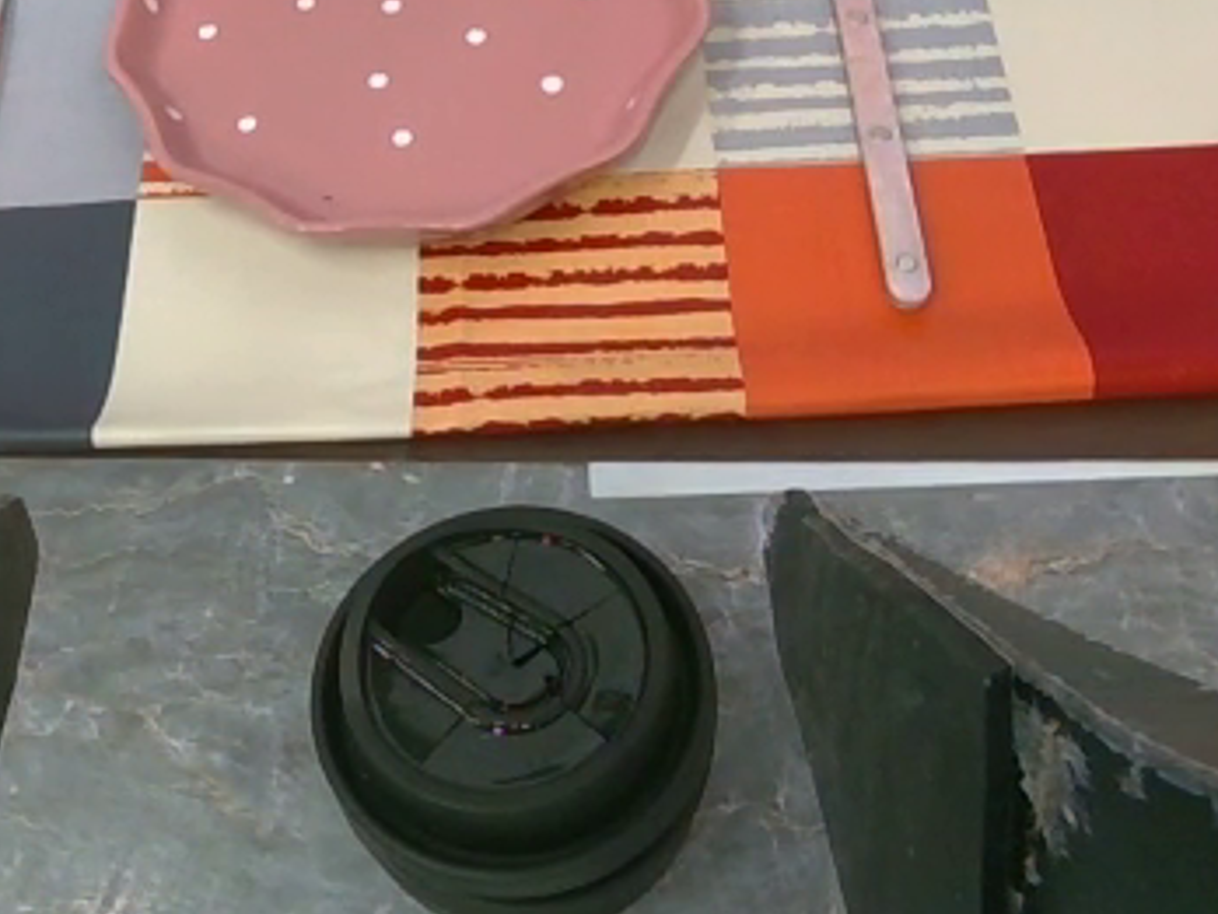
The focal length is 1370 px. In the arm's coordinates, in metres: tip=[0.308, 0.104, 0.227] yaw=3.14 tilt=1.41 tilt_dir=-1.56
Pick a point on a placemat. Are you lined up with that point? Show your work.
Placemat: pixel (1181, 197)
Going straight down, the gripper lands at: (492, 819)
Offset right in the picture ≈ 0.203 m
Offset up in the picture ≈ 0.178 m
Picture right, in the arm's axes = (cos(yaw), sin(yaw)) = (cos(3.14), sin(3.14)) = (-1.000, 0.002)
Picture up, in the arm's axes = (-sin(yaw), cos(yaw)) = (-0.002, -1.000)
Move = offset right × picture right + offset up × picture up = 0.203 × (-1.000, 0.002) + 0.178 × (-0.002, -1.000) = (-0.203, -0.178) m
New position = tip + move = (0.308, 0.104) + (-0.203, -0.178) = (0.105, -0.074) m
Length of the move = √((-0.203)² + (-0.178)²) = 0.270 m
Lined up (within 0.02 m)? 0.270 ≥ 0.02, so no
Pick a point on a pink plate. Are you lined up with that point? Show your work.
Pink plate: pixel (411, 5)
Going straight down, the gripper lands at: (492, 819)
Offset right in the picture ≈ -0.020 m
Offset up in the picture ≈ 0.274 m
Picture right, in the arm's axes = (cos(yaw), sin(yaw)) = (cos(3.14), sin(3.14)) = (-1.000, 0.002)
Picture up, in the arm's axes = (-sin(yaw), cos(yaw)) = (-0.002, -1.000)
Move = offset right × picture right + offset up × picture up = -0.020 × (-1.000, 0.002) + 0.274 × (-0.002, -1.000) = (0.019, -0.274) m
New position = tip + move = (0.308, 0.104) + (0.019, -0.274) = (0.327, -0.170) m
Length of the move = √(0.019² + (-0.274)²) = 0.275 m
Lined up (within 0.02 m)? 0.275 ≥ 0.02, so no
